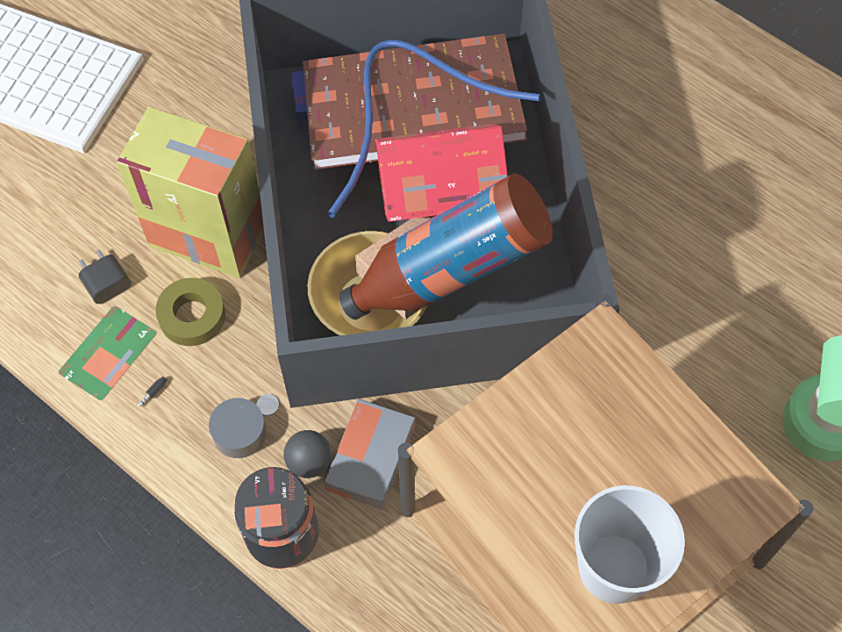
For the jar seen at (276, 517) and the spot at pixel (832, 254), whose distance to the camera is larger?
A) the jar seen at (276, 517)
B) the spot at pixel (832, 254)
B
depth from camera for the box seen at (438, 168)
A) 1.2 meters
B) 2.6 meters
A
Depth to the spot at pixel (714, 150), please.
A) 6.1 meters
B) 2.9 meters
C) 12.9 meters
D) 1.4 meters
D
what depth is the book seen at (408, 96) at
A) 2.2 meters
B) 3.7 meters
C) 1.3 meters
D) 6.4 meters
C
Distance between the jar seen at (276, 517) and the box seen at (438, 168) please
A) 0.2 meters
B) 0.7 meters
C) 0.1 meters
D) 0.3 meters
D
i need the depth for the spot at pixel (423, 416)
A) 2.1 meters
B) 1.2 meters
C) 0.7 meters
B
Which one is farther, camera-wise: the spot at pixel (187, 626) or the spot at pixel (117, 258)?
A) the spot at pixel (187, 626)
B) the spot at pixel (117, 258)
A
